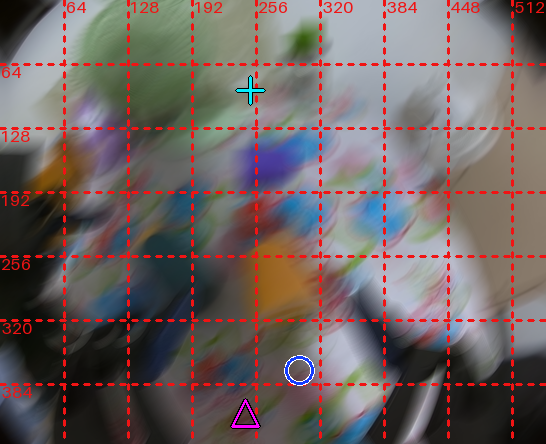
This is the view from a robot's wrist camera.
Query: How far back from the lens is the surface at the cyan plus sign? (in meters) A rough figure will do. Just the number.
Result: 0.37
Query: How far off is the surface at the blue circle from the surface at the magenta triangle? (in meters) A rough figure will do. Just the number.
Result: 0.08
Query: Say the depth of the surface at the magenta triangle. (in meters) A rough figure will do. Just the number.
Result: 0.17
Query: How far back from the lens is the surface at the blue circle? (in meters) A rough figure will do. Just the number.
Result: 0.19
